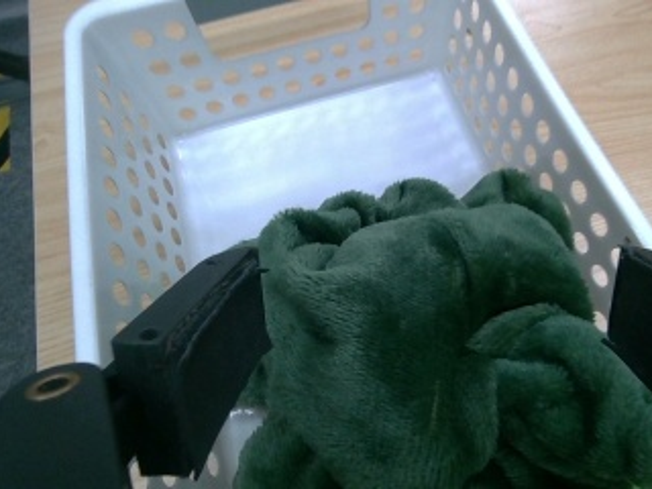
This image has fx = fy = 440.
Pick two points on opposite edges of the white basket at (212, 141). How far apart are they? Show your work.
True size ≈ 17.6 cm
Opposite edges: (70, 184), (603, 158)
Size in the image = √((603 − 70)² + (184 − 158)²) = 534 px
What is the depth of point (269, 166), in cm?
23.3
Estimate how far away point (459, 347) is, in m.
0.122
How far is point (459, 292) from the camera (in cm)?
12.3
